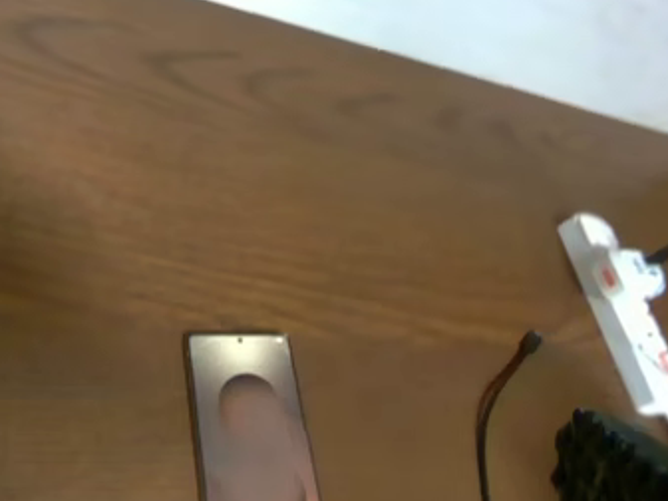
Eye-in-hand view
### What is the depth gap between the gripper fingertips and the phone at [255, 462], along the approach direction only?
22.3 centimetres

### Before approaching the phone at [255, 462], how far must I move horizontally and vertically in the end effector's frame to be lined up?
0.1 centimetres left; 24.1 centimetres down

